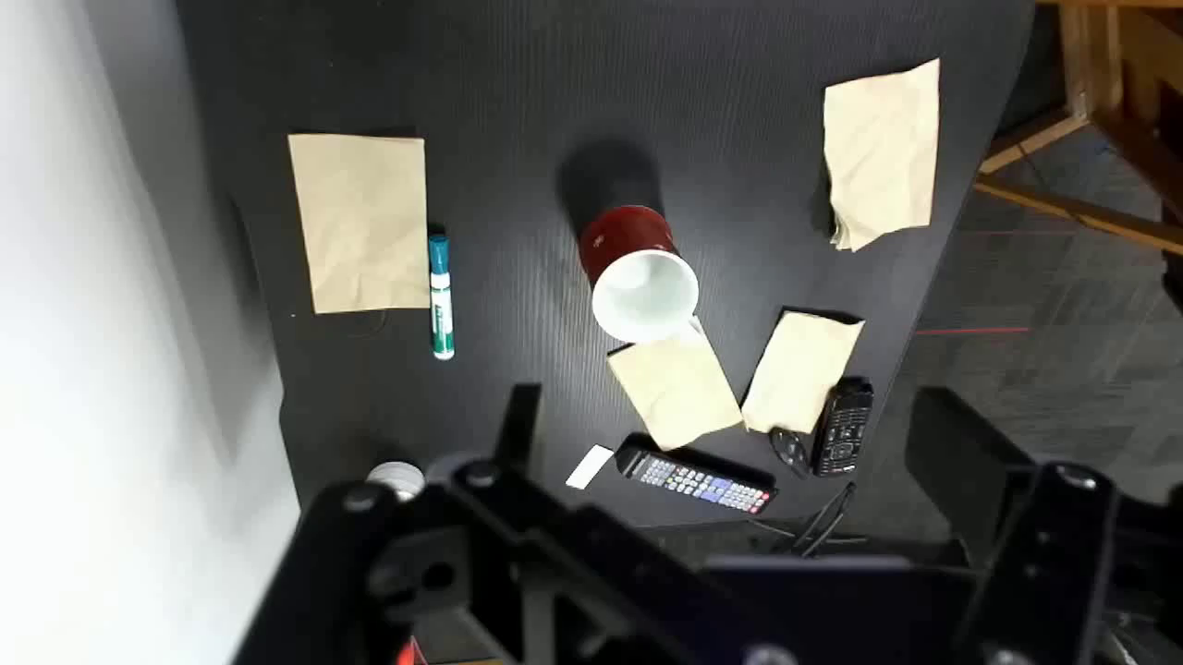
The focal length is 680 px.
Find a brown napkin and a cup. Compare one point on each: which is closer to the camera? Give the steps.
Brown napkin: at (359, 172), depth ≈ 57.9 cm
Cup: at (642, 278), depth ≈ 67.0 cm
Depths: 57.9 < 67.0
Answer: brown napkin
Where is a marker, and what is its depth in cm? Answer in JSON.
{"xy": [437, 243], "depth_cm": 60.7}
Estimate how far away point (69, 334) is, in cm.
55.3
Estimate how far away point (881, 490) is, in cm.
235.4
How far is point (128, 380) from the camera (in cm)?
63.5
